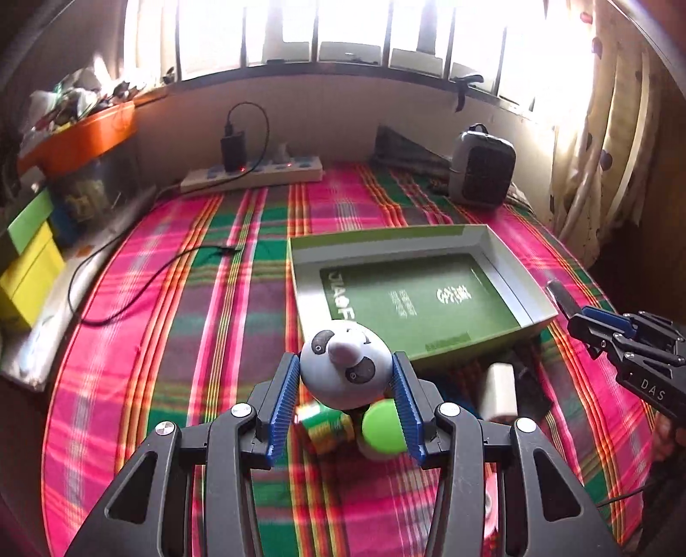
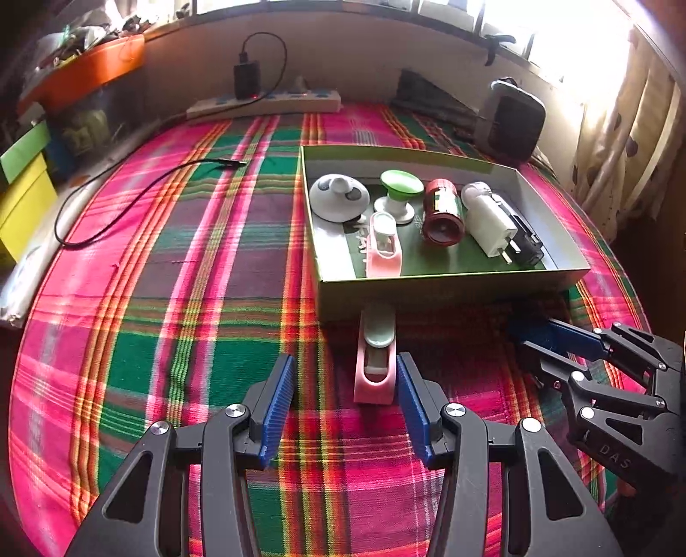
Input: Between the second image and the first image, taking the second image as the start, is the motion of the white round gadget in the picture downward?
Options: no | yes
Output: yes
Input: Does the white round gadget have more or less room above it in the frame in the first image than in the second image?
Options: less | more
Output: more
